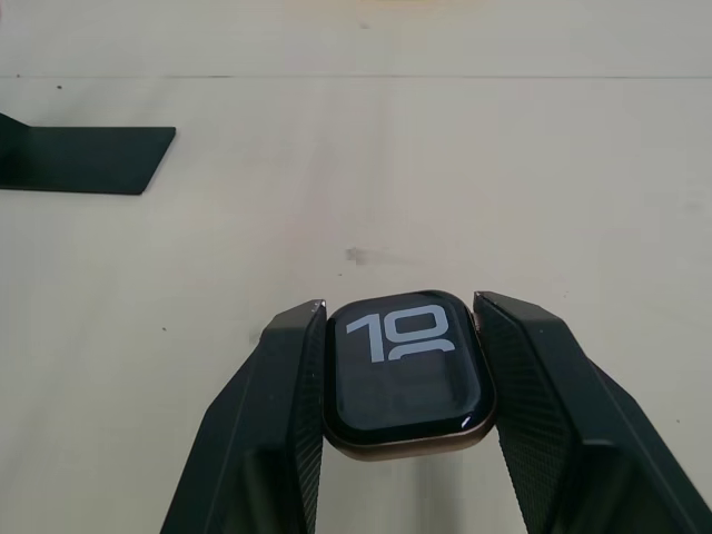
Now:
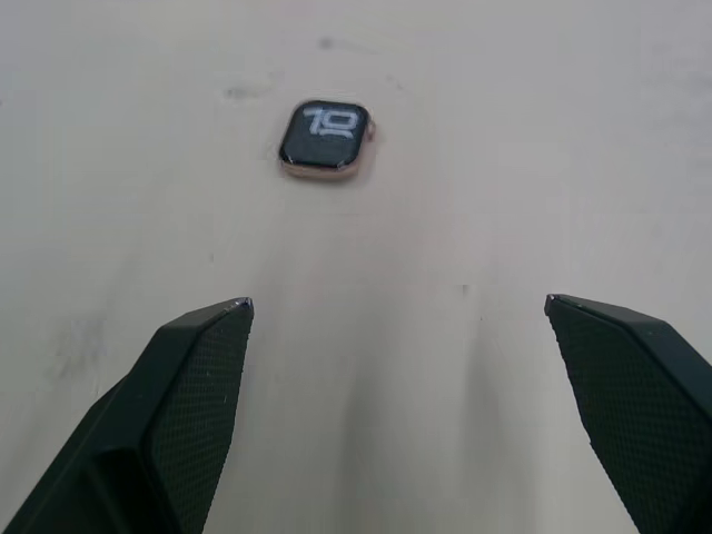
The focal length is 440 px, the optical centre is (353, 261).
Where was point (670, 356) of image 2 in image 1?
on the gripper
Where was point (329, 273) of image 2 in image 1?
out of view
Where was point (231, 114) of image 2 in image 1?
hidden
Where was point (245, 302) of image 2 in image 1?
on the gripper
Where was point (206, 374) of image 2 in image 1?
on the gripper
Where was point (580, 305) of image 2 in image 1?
on the gripper
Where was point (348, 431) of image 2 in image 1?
out of view
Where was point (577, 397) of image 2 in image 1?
on the gripper
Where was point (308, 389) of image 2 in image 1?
out of view
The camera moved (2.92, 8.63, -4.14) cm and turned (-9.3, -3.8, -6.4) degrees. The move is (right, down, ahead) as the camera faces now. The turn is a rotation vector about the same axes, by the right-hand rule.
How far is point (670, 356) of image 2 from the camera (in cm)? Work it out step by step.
In image 1: it moves with the camera, so can't triangulate
Depth ≈ 6.7 cm
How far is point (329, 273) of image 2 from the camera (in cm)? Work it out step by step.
In image 1: out of view, so can't triangulate
Depth ≈ 15.8 cm
